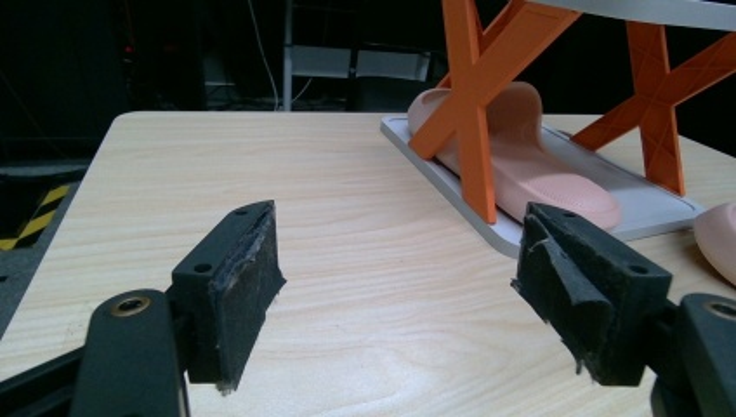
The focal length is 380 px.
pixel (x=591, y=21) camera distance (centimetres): 132.1
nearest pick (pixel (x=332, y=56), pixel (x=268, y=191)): pixel (x=268, y=191)
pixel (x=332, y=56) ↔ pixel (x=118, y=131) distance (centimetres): 171.3
